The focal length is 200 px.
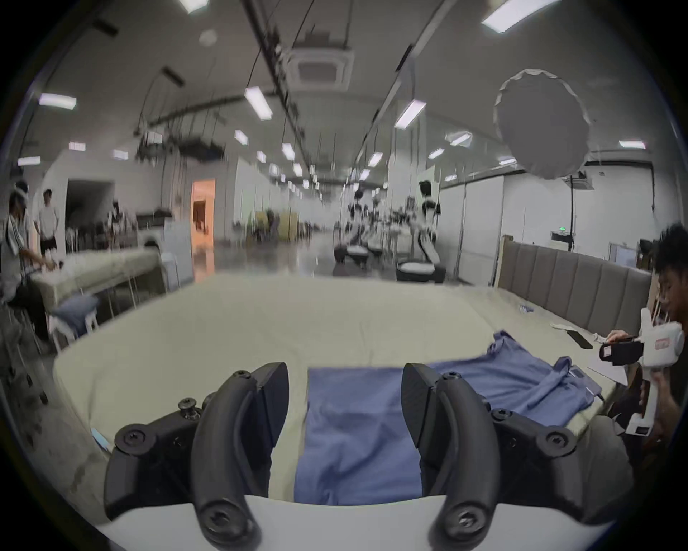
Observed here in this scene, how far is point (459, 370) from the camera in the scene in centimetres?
39.0

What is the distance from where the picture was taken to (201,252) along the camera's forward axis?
516.4 centimetres

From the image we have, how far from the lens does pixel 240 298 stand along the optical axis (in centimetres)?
76.4

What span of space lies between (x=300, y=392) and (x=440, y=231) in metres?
4.55

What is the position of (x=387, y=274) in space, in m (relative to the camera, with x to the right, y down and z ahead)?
(0.773, -0.046, 3.613)

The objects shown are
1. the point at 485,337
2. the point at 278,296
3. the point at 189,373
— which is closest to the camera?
the point at 189,373

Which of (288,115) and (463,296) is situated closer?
(463,296)

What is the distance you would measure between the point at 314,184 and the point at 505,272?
8174 mm

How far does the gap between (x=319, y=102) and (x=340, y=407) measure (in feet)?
26.57

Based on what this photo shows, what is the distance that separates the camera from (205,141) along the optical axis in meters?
4.45

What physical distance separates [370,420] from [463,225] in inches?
152.39

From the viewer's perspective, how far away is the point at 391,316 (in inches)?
27.70

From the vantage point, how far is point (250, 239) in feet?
22.64

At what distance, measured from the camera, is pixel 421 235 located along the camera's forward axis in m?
2.74

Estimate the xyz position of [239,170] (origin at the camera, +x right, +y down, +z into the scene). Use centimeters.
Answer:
(-375.4, -380.9, 608.2)

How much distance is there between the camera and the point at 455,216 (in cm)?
353.4

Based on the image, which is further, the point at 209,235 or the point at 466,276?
the point at 209,235

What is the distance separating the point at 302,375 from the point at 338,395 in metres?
0.09

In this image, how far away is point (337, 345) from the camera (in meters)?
0.50

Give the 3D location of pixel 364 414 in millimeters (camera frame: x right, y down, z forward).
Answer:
(33, 228, 289)

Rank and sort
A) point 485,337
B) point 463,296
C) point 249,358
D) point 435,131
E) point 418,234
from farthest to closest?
point 435,131 > point 418,234 > point 463,296 > point 485,337 > point 249,358

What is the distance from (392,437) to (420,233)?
9.282ft

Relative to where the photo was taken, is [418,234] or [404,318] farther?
[418,234]
